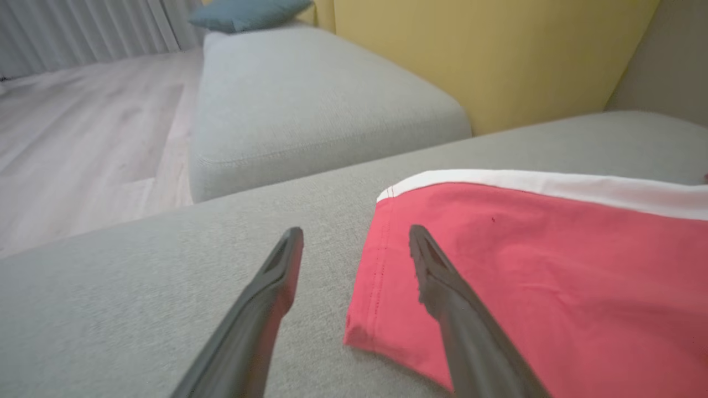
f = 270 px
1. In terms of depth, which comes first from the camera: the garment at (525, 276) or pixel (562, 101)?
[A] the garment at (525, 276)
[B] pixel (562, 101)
A
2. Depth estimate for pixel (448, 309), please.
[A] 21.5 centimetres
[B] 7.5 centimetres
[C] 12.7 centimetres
B
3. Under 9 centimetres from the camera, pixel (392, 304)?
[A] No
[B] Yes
A
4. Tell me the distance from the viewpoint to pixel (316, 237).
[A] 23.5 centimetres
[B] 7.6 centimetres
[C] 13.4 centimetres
A
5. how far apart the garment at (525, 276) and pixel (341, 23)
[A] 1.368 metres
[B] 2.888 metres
A
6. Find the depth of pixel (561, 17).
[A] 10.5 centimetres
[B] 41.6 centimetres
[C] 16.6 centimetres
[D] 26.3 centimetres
B
